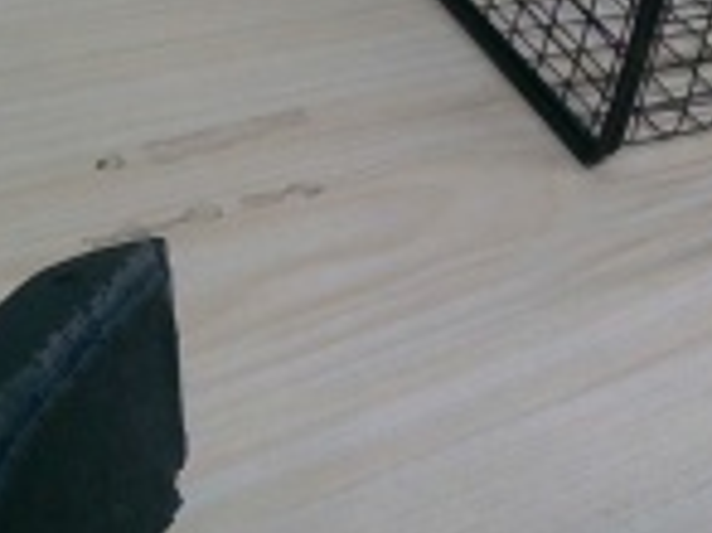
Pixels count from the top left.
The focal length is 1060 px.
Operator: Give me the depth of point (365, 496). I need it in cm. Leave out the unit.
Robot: 19.2
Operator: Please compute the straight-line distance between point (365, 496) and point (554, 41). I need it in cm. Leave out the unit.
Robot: 15.1
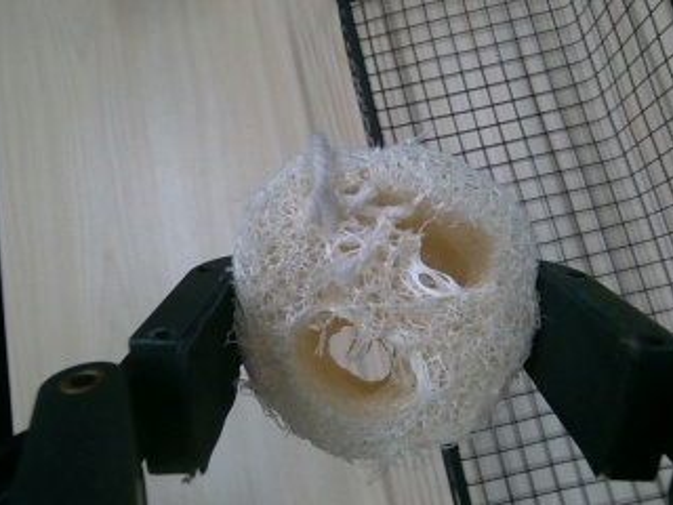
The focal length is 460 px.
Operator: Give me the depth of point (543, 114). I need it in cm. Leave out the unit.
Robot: 28.0
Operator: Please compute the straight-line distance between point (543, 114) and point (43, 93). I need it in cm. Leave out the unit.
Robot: 32.9
